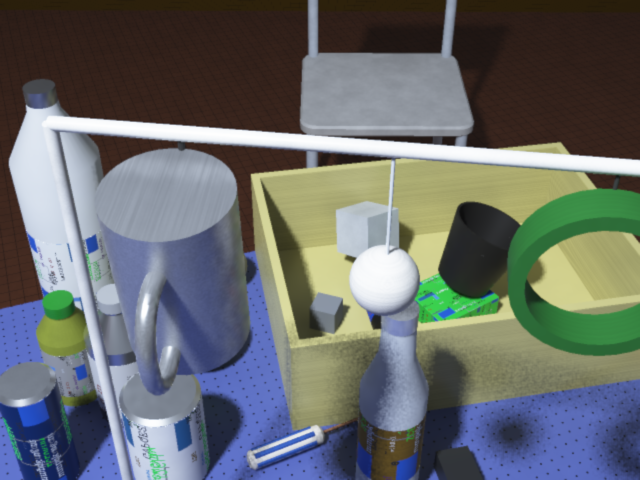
Operator: For the log: distance between the cube at pixel [365, 227] and the ball at pixel [384, 280]?
Robot: approx 21.8 in
Operator: For the log: distance between the surface at [410, 391] and the mug at pixel [176, 261]?
Robot: approx 14.3 in
Operator: For the log: distance between the surface at [214, 242] and the surface at [345, 133]?
Robot: approx 69.2 in
Operator: For the log: distance between the surface at [589, 290] and the surface at [443, 309]?
Robot: approx 7.8 in
Operator: For the log: distance between the surface at [609, 183] and the surface at [567, 64]?
Robot: approx 33.2 in
Operator: For this image, is the camera closer to the ball at pixel [384, 280] or not, when compared with the cube at pixel [365, 227]?
Robot: yes
Operator: depth from camera for the mug at pixel [176, 261]
Robot: It's roughly 16.0 in from the lens.
